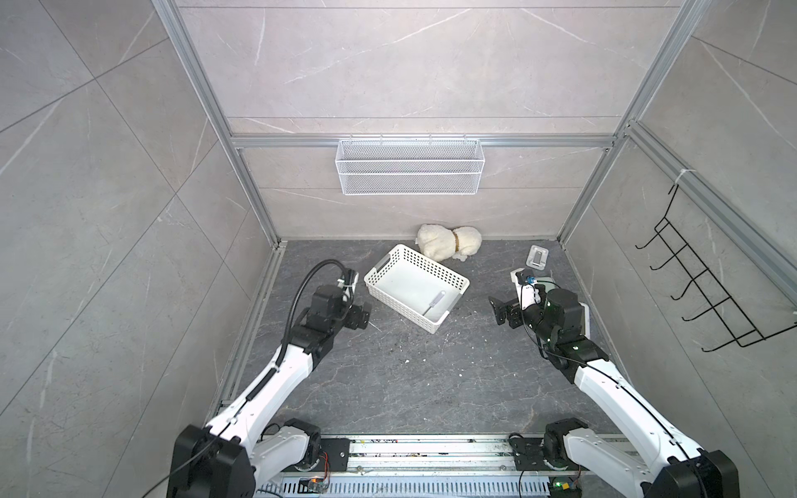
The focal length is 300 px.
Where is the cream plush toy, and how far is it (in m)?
(438, 242), 1.088 m
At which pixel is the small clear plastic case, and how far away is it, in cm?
(538, 255), 116.2 cm
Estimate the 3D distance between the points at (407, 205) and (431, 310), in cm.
40.8
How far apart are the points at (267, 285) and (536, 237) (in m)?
1.091
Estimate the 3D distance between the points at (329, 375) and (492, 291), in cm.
60.8
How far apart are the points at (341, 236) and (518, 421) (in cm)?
90.7
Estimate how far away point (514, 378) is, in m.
0.879
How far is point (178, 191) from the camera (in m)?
0.750
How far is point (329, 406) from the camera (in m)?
0.829
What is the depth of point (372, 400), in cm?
83.7
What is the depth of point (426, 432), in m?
0.789
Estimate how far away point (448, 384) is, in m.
0.868
